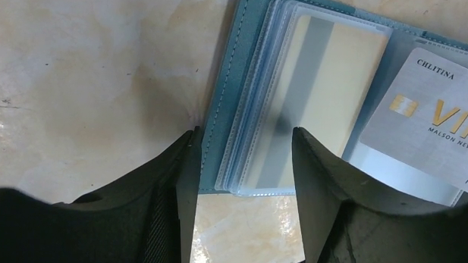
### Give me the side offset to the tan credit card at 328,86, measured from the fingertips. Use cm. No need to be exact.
4 centimetres to the right.

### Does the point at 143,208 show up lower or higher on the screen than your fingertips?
Lower.

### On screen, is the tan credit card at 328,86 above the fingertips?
Yes.

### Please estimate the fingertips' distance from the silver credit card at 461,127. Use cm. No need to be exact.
10 centimetres.

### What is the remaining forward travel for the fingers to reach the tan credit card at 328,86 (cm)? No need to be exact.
2 centimetres.

